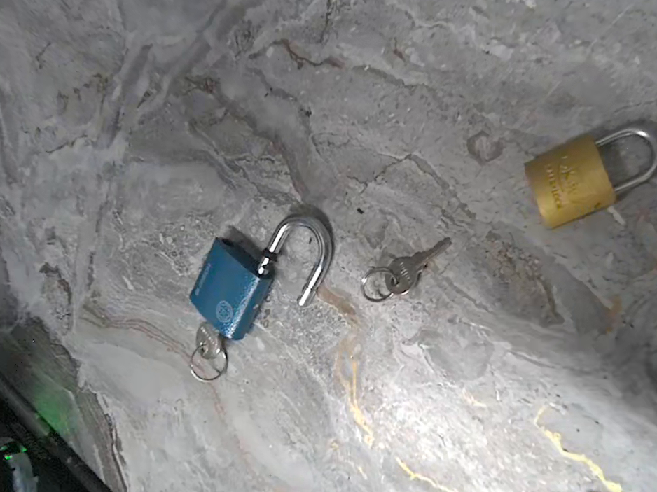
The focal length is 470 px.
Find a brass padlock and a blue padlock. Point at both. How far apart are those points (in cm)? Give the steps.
Brass padlock: at (571, 185), depth ≈ 16.1 cm
Blue padlock: at (231, 287), depth ≈ 22.8 cm
Offset across the image ≈ 14.3 cm
Depth offset = 22.8 - 16.1 = 6.7 cm
Total distance = √(offset across the image² + depth offset²) = √(14.3² + 6.7²) = 15.8 cm
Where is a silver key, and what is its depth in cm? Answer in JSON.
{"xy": [403, 270], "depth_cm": 20.0}
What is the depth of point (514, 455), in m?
0.18
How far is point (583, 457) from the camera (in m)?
0.17
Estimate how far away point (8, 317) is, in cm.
34.7
